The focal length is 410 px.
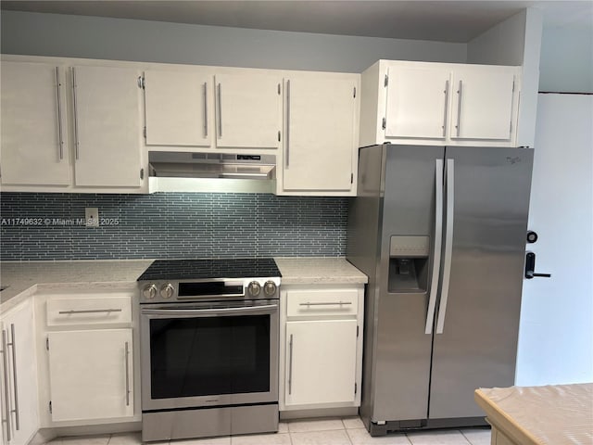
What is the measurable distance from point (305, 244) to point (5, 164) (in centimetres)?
189

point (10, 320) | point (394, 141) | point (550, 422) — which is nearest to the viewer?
point (550, 422)

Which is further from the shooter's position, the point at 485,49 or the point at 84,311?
the point at 485,49

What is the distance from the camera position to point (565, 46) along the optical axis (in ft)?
8.96

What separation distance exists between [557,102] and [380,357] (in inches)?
75.2

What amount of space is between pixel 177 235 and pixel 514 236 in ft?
6.89

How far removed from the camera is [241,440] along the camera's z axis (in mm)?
2361

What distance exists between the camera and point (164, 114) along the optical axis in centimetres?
244

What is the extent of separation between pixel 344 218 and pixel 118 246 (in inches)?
61.7

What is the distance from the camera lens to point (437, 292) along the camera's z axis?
2.28m

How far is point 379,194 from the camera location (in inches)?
89.4

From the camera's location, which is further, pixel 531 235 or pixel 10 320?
pixel 531 235

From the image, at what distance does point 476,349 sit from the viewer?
2.38 m

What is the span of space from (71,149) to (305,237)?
157 cm

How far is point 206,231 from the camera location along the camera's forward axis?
2857mm

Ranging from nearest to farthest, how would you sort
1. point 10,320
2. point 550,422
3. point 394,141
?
point 550,422 → point 10,320 → point 394,141

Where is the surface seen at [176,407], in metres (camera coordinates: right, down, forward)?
(-0.67, 1.04, 2.33)

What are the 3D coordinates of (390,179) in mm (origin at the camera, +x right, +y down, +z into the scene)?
(500, -229, 2205)

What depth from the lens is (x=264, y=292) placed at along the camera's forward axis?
233 cm

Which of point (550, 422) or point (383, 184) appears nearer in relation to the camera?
point (550, 422)

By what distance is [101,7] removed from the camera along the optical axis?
248cm

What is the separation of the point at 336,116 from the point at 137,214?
147 cm

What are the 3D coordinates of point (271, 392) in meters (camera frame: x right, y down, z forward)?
(-0.14, 0.99, 2.41)
